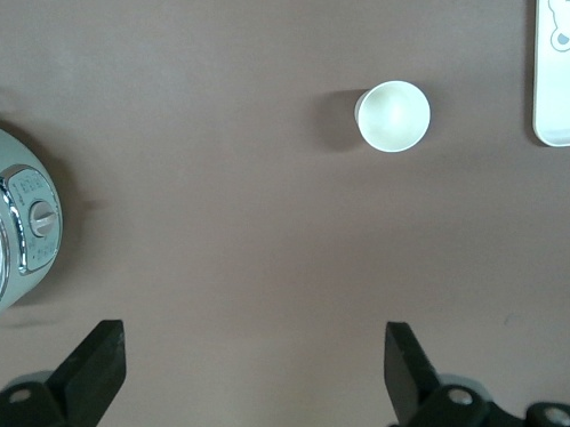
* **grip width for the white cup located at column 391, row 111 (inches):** 3.1
